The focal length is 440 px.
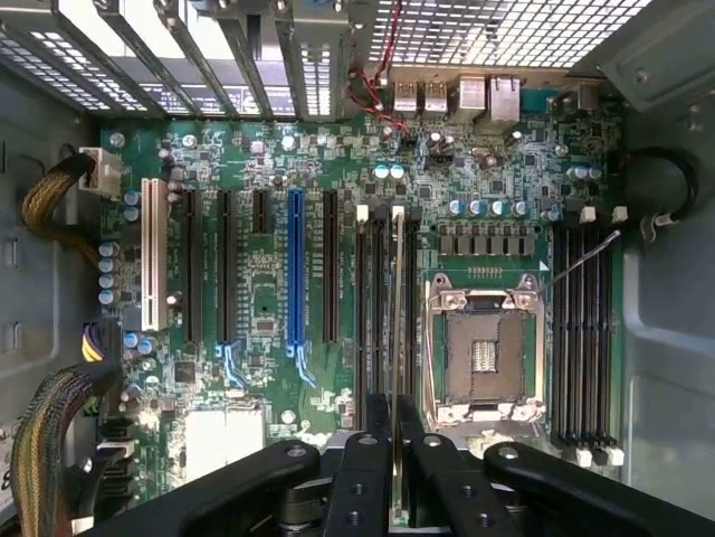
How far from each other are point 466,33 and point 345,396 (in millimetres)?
205

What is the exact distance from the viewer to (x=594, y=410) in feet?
0.908

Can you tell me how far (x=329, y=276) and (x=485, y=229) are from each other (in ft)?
0.331

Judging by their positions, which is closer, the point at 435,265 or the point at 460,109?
the point at 460,109

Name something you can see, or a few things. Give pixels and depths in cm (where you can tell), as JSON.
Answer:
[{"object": "empty socket", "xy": [484, 352], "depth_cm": 27.2}, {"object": "ram", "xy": [398, 293]}]

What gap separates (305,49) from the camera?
0.177 m

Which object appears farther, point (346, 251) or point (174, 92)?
point (346, 251)

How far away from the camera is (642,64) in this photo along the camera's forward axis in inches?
8.01

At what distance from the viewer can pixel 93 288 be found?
0.842ft

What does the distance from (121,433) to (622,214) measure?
0.320 meters

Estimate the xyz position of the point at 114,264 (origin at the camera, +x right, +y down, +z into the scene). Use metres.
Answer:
(-0.140, -0.005, 0.252)

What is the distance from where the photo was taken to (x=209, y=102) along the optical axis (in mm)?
240

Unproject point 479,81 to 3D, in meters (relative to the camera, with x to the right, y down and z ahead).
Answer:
(0.068, -0.106, 0.242)

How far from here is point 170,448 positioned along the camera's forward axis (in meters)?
0.261

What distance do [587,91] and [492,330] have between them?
0.150 m

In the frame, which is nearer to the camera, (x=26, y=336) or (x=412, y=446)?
(x=412, y=446)

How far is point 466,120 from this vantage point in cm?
26.3

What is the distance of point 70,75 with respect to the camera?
20.1cm
